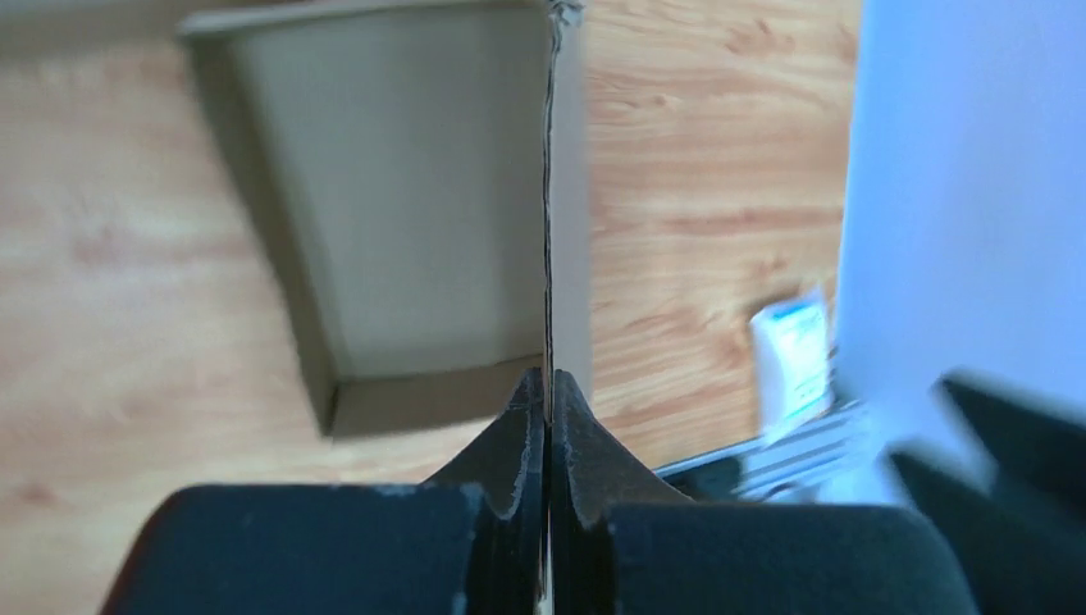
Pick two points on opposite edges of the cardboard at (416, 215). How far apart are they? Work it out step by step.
Real size ~ 26.4 cm
Edge pixels: (252, 223), (587, 208)
Apparent size = sqrt((587 - 252)**2 + (223 - 208)**2) = 335 px
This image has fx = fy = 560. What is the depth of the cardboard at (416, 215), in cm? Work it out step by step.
Depth = focal length * real size / apparent size = 560 * 26.4 / 335 = 44.1 cm
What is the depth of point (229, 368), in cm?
39.2
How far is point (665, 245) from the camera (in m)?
0.538
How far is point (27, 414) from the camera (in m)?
0.346
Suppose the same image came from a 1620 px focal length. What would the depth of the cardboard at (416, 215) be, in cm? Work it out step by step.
Depth = focal length * real size / apparent size = 1620 * 26.4 / 335 = 127.7 cm
